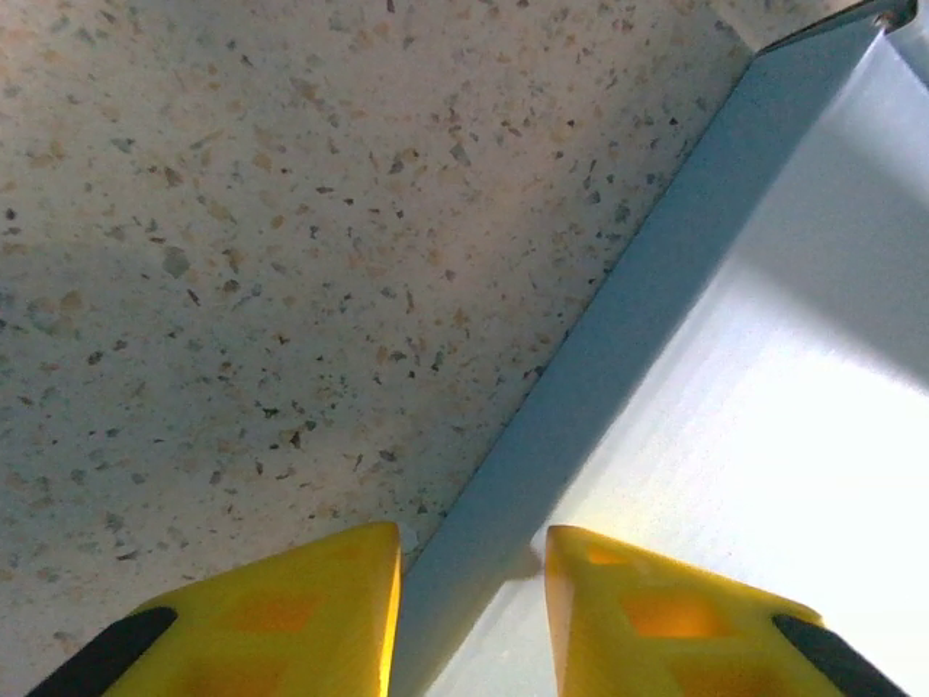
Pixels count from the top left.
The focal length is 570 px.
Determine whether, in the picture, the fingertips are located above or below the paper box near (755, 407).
below
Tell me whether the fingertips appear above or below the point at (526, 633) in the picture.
above
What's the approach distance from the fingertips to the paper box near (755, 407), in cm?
1.9 cm
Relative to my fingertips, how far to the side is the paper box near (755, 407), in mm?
51 mm to the right
